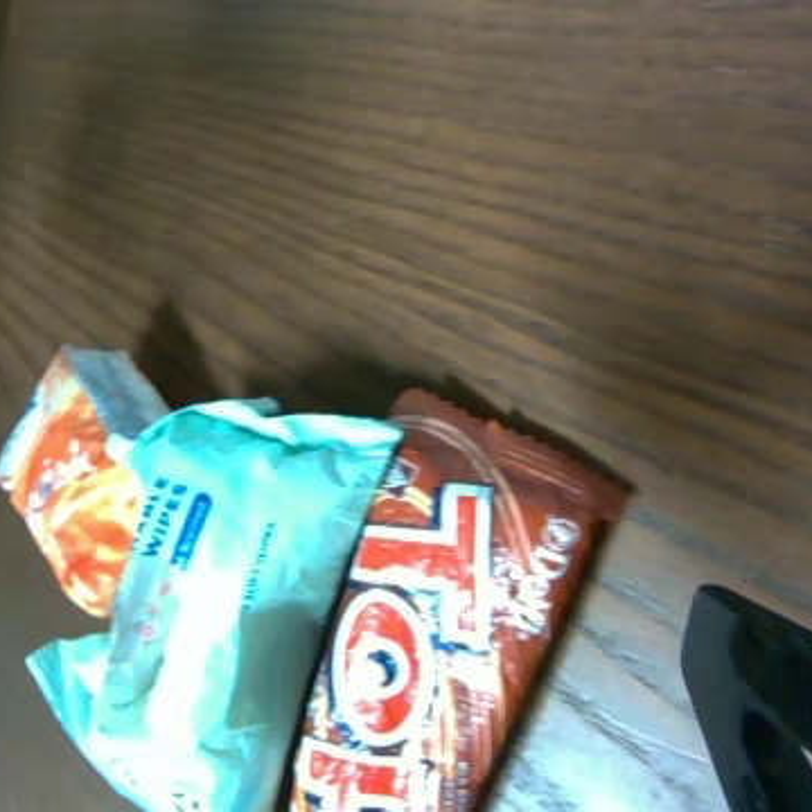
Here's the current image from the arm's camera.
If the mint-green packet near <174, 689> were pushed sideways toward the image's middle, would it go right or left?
right
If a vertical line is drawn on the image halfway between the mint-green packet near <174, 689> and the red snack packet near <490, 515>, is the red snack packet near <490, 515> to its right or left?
right
